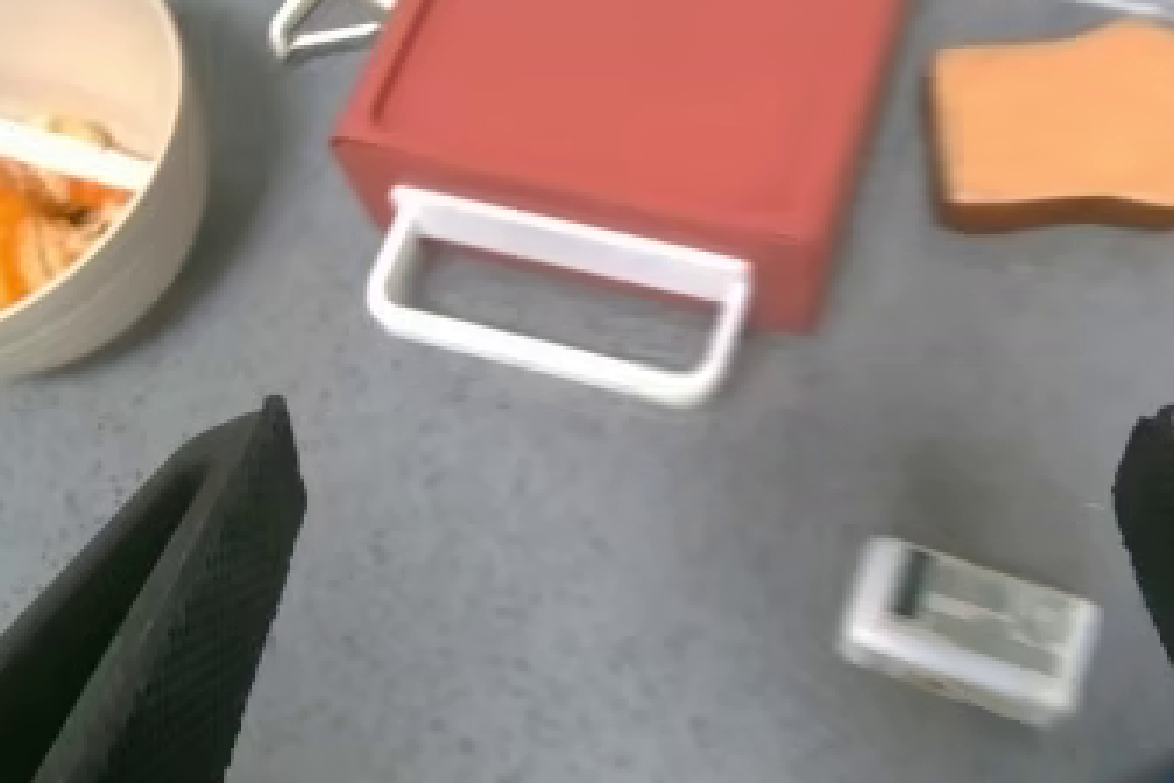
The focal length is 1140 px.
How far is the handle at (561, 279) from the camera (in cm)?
44.8
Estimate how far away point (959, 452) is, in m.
0.453
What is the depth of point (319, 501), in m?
0.475
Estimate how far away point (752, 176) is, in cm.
42.0
